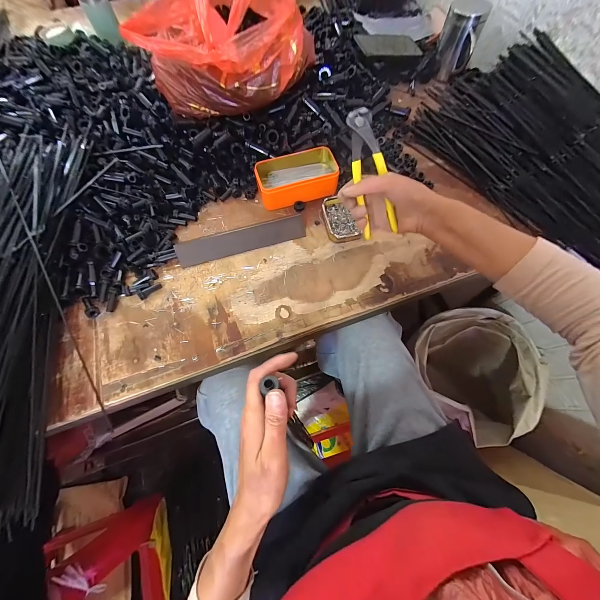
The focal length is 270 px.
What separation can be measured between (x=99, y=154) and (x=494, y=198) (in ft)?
2.31

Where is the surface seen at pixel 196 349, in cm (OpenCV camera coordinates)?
(-15.4, 7.3, 40.5)

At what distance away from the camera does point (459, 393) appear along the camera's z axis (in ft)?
3.34

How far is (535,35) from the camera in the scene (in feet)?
1.61

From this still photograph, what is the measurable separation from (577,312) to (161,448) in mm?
1191

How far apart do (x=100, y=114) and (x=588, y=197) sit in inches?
33.54

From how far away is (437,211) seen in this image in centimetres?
33.4

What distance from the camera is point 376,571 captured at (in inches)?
9.29

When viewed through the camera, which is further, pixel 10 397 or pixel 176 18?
pixel 176 18

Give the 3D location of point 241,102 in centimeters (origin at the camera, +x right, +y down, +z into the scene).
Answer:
(-9.8, -33.1, 45.5)

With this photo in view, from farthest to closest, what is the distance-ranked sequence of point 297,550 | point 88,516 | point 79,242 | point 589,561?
point 88,516 > point 79,242 > point 297,550 > point 589,561

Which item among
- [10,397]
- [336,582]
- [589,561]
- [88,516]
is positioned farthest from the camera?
[88,516]

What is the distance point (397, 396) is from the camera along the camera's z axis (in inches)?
17.39

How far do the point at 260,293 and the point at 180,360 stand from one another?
0.15 metres

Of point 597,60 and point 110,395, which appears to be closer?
point 110,395

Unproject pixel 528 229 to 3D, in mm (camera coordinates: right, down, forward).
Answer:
(386, -119, 457)

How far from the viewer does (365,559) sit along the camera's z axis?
25.4 centimetres

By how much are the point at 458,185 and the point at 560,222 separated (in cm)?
16.9

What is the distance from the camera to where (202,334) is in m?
0.41

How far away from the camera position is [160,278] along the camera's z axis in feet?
1.48

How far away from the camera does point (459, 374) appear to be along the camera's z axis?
1015mm

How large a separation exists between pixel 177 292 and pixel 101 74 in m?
0.51

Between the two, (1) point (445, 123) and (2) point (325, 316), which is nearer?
(2) point (325, 316)
